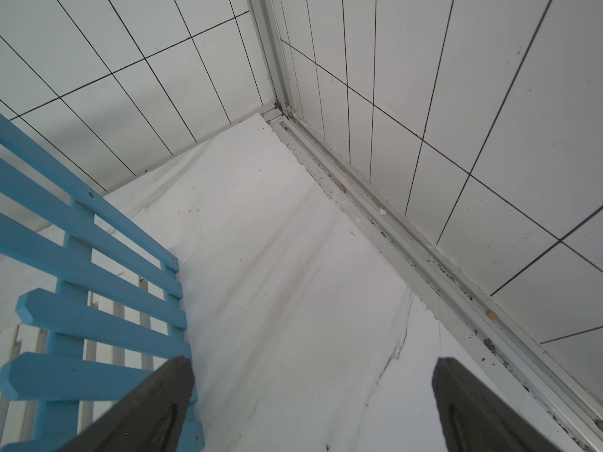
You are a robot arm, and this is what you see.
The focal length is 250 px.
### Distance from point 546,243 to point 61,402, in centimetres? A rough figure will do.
34

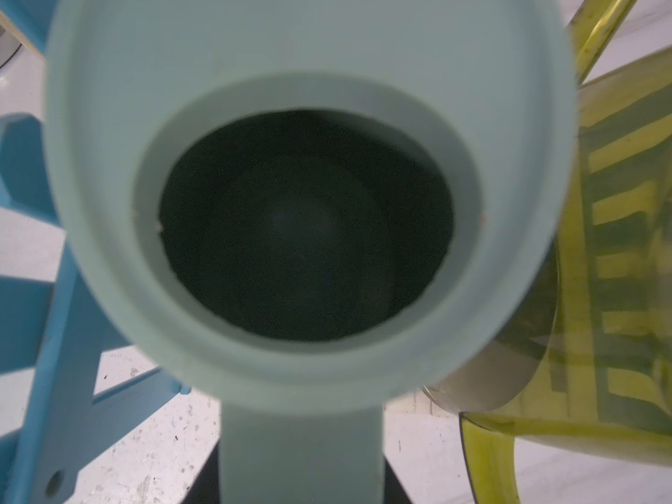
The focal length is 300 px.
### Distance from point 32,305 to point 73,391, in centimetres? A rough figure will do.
3

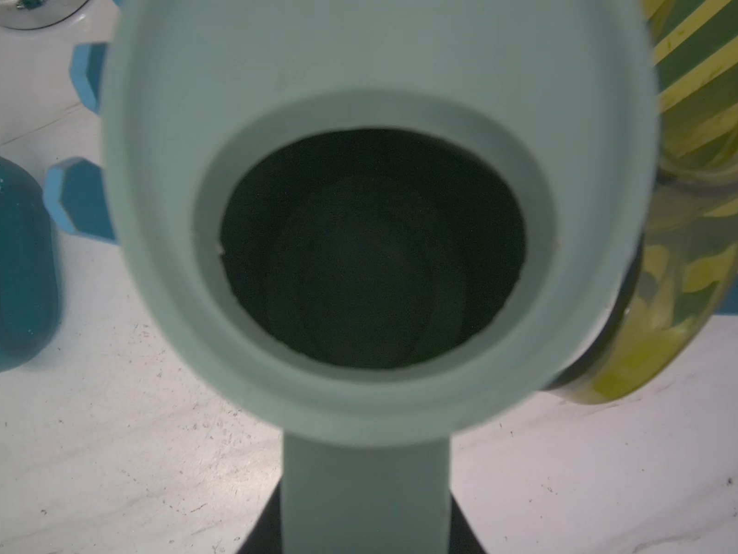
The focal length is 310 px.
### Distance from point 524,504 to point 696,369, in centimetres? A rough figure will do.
16

